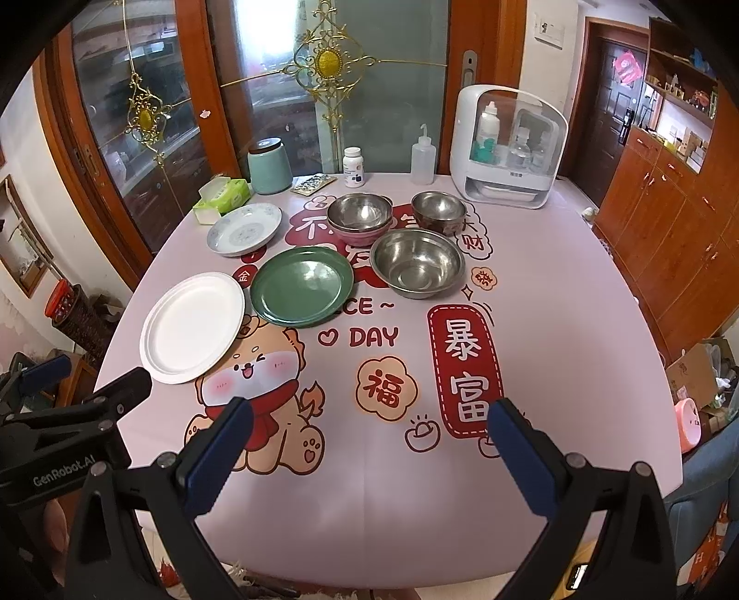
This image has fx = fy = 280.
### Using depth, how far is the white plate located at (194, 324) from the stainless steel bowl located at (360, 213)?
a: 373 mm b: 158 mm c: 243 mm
a: 373 mm

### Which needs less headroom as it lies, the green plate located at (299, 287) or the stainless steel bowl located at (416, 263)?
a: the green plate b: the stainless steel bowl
a: the green plate

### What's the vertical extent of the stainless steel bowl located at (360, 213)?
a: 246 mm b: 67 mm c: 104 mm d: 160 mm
b: 67 mm

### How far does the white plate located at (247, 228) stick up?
20 mm

